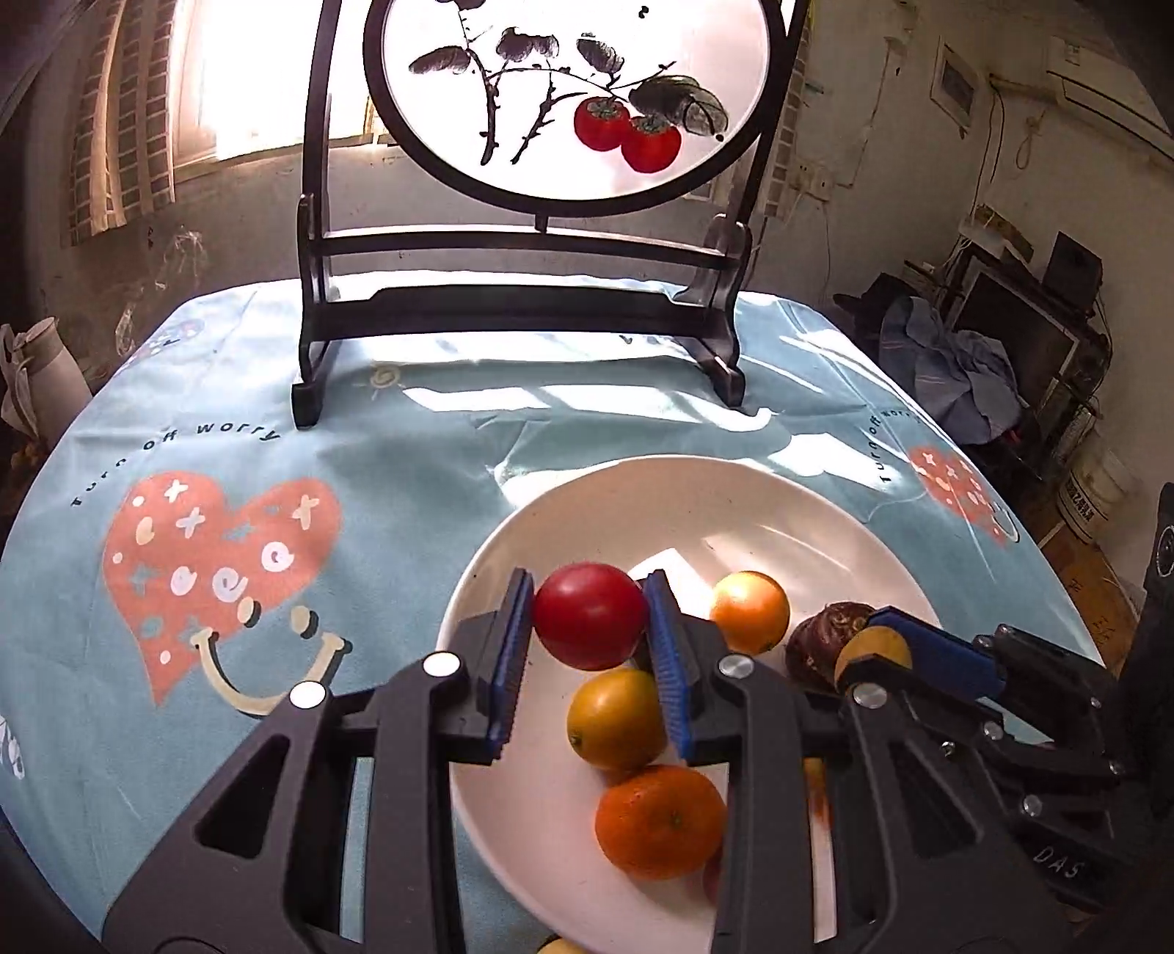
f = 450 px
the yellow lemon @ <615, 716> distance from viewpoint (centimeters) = 13.2
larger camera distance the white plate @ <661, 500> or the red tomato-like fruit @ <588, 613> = white plate
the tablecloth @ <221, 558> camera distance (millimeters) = 170
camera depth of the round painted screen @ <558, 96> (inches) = 9.3
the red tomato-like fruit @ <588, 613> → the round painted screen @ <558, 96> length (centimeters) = 32.0
